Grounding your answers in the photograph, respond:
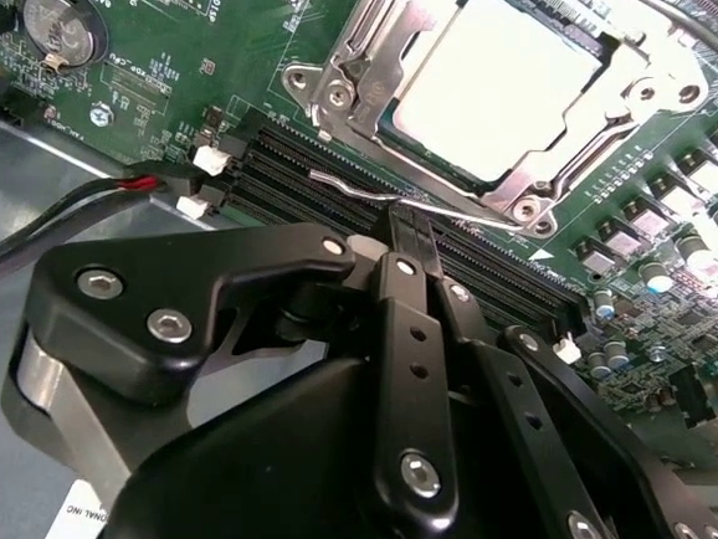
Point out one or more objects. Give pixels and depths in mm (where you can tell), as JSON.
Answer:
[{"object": "thin wire lever", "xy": [357, 191]}, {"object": "board", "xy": [213, 31], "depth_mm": 139}]

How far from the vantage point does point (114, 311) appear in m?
0.070

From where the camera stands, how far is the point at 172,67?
148mm

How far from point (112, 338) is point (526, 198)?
0.416 feet

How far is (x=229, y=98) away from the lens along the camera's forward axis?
0.152 metres

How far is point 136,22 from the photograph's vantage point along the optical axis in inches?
5.53

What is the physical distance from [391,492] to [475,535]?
0.63 inches

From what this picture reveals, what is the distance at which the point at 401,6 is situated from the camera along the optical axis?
122 mm

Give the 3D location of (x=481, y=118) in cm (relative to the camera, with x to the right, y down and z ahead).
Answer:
(3.4, -4.2, 13.7)

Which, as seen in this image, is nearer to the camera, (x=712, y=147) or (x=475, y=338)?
(x=475, y=338)

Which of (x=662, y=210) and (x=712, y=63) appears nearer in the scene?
(x=712, y=63)

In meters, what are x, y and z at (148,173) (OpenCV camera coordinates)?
(-0.065, -0.030, 0.152)

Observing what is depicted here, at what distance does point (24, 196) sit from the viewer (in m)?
0.152

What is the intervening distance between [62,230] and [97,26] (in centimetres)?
6.3

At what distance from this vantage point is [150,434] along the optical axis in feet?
0.219

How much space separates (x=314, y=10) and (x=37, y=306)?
0.340ft

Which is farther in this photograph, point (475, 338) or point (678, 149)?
point (678, 149)

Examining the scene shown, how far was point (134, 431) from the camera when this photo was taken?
0.216 ft
